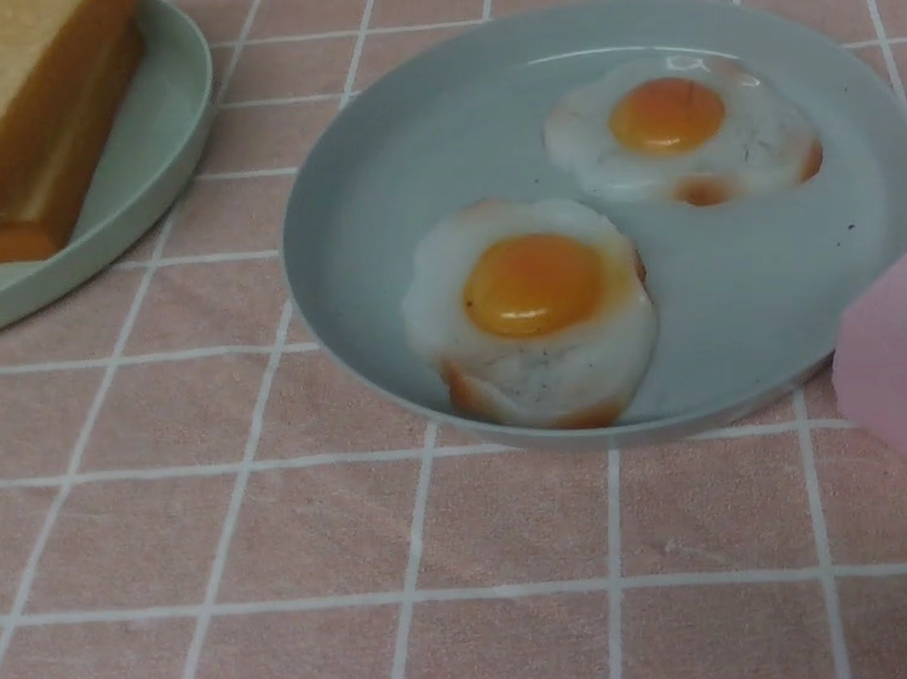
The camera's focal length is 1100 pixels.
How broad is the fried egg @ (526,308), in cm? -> I'd say 7.0 cm.
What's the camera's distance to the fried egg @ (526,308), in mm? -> Roughly 296 mm.
